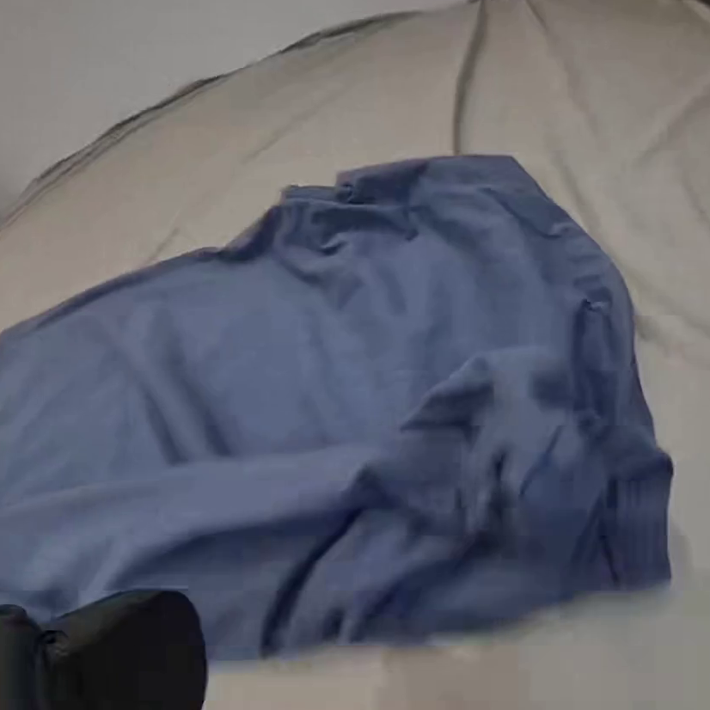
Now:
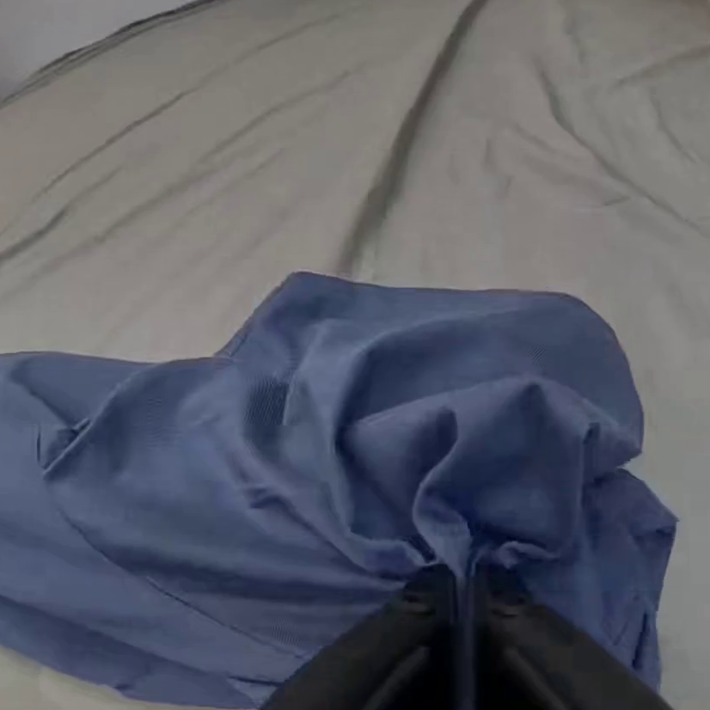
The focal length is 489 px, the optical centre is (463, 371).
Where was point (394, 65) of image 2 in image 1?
hidden
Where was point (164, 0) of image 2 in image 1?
[147, 95]
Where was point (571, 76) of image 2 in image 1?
[591, 161]
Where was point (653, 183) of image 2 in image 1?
[707, 303]
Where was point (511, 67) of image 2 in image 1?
[525, 158]
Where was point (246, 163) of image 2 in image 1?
[270, 327]
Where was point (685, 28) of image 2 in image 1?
[688, 63]
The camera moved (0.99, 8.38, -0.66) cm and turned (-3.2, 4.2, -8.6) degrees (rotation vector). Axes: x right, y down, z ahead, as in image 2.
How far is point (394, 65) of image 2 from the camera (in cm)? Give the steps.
In image 1: hidden, so can't triangulate
Estimated depth ~ 41.9 cm
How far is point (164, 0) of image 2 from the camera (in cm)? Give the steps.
In image 1: (147, 95)
Lens distortion: too large to triangulate
Estimated depth ~ 93.0 cm
